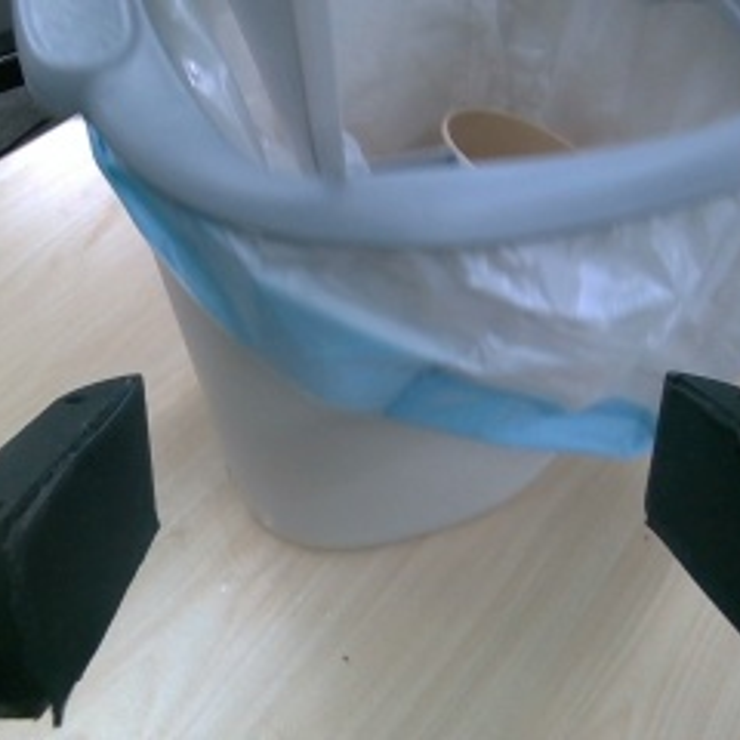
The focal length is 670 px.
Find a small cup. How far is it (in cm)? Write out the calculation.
Position in the image: (488, 134)
Endpoints: (445, 135), (559, 135)
Span in the image = 559 - 445 = 114 px
Real span ≈ 5.4 cm
Distance = focal length × real span / span in the image = 670 × 5.4 / 114 = 31.7 cm
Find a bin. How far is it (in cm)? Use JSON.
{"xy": [442, 312], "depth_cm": 15.1}
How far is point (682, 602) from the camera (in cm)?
33.6
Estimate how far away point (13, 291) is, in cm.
42.9
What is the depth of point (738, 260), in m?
0.167
